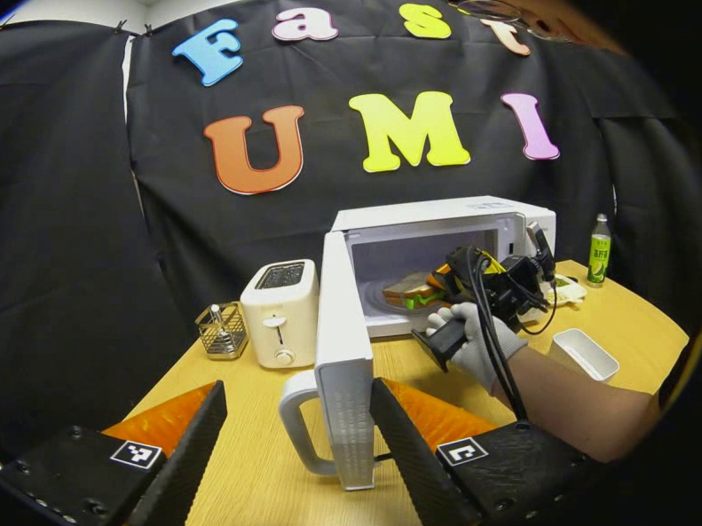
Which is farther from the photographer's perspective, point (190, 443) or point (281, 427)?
point (281, 427)

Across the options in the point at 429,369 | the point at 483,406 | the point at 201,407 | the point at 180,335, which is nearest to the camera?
the point at 201,407

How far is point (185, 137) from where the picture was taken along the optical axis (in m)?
0.688

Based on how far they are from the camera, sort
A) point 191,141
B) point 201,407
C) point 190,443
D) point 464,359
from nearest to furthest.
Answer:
point 190,443 → point 201,407 → point 464,359 → point 191,141

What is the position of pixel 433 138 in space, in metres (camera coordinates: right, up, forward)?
(0.280, 0.446, 0.808)

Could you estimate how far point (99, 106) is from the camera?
468 millimetres

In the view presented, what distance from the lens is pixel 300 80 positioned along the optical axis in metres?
0.715

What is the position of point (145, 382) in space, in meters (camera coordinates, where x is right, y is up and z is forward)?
(-0.625, -0.436, 0.639)

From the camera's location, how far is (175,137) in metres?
0.677

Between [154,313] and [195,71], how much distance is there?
93.7cm

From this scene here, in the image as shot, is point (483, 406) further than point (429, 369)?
No

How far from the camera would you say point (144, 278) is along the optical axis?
2.260ft

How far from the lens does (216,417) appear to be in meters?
0.111

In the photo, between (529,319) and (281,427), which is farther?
(529,319)

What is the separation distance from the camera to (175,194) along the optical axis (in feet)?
2.354

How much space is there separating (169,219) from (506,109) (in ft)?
4.035

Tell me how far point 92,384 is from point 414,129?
129.9cm

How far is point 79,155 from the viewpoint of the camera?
1.473ft

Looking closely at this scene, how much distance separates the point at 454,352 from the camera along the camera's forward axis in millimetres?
278

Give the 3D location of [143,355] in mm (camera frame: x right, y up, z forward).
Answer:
(-623, -329, 655)

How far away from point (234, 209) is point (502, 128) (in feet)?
3.133

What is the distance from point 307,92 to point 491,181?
2.204 feet

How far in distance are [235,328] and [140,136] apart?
75.7 centimetres
